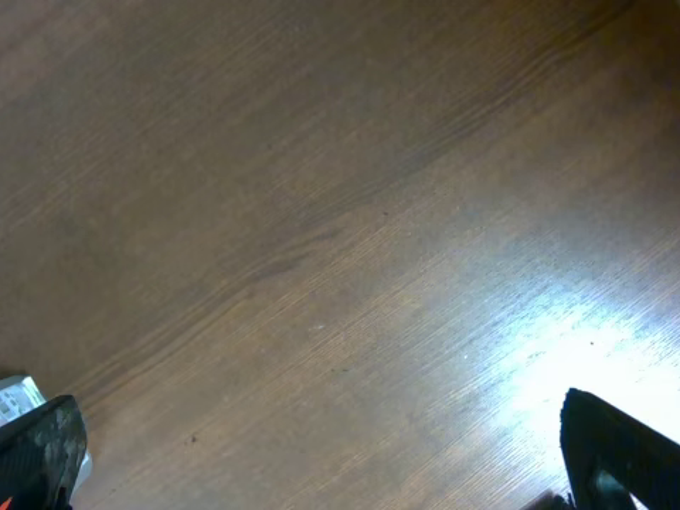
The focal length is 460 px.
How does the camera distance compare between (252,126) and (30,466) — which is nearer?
(30,466)

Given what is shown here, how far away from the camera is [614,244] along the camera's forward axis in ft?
1.437

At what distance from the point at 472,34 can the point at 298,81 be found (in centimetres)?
16.5

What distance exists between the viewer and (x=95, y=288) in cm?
40.0

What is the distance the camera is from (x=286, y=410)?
0.415m

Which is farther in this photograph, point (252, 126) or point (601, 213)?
point (601, 213)

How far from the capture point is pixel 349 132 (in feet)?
1.370

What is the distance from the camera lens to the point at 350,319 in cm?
41.9

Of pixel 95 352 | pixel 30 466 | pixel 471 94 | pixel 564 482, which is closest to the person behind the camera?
pixel 30 466

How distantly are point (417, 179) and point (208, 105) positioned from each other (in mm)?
200

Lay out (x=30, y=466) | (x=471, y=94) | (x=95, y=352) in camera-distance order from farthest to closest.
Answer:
(x=471, y=94)
(x=95, y=352)
(x=30, y=466)

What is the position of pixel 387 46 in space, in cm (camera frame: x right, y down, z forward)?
(4.2, -19.0, 42.0)

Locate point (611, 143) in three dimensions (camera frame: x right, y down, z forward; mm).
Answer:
(247, -102, 437)

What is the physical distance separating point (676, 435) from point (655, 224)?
7.69 inches

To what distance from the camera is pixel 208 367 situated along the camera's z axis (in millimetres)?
409

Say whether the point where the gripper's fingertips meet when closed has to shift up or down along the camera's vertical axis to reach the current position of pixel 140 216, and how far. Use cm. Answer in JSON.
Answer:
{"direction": "up", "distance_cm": 7.0}

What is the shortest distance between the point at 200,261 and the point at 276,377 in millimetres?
126

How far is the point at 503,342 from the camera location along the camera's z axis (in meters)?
0.430

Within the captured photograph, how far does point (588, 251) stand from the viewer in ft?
1.431

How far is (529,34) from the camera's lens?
0.431 metres

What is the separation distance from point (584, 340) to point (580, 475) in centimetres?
39.5

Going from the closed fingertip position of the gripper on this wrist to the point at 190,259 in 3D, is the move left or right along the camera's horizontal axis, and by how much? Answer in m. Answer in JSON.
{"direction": "left", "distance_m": 0.128}

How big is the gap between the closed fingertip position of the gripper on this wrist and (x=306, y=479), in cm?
36.5

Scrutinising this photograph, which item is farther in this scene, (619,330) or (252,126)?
(619,330)

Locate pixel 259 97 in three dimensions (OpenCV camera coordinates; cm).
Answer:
(-7.3, -14.3, 41.1)

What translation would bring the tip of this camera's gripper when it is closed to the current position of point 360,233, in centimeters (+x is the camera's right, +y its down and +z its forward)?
(2.5, -5.4, 32.4)
